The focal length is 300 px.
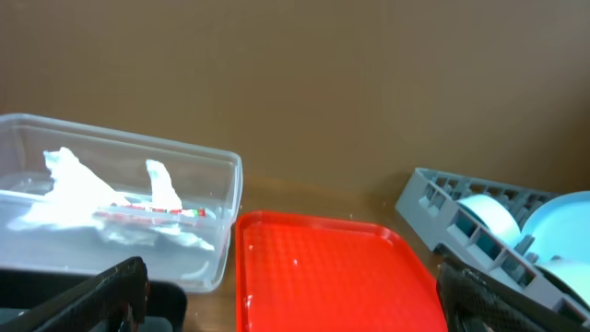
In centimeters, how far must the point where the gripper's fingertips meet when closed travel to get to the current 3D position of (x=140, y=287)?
4.7

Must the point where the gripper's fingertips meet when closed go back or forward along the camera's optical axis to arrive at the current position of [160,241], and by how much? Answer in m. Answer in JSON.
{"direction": "forward", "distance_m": 0.283}

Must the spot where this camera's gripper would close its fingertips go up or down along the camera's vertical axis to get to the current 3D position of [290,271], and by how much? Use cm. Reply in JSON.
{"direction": "down", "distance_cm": 11.0}

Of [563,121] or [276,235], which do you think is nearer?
[276,235]

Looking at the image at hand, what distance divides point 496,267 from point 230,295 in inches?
15.22

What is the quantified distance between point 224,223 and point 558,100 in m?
0.788

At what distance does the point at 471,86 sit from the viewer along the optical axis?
630mm

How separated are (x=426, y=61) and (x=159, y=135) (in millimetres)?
552

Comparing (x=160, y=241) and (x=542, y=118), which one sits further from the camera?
(x=542, y=118)

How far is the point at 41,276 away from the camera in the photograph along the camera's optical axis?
0.269 meters

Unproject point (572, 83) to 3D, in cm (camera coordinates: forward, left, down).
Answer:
(65.6, -61.5, -18.5)

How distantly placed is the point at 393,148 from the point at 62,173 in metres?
0.605

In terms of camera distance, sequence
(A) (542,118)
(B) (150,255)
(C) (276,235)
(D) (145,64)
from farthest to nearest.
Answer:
1. (A) (542,118)
2. (D) (145,64)
3. (C) (276,235)
4. (B) (150,255)

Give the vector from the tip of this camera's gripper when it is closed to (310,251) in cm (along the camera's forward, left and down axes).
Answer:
(36.6, -2.4, 9.6)

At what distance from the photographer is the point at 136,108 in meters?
0.565

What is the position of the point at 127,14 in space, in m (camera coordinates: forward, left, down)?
(0.499, 0.283, -0.257)

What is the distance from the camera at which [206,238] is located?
15.40 inches

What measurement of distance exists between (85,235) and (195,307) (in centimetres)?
16.3

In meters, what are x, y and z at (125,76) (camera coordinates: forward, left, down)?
(0.540, 0.308, -0.165)

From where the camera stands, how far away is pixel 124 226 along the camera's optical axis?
0.369 meters

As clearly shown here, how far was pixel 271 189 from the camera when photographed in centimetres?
61.4

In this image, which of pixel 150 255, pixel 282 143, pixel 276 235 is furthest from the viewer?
pixel 282 143

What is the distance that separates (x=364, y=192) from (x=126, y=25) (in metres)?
0.581

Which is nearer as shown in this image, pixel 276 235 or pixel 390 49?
pixel 276 235

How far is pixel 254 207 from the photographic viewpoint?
0.537m

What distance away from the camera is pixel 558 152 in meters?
0.733

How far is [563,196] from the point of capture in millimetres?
514
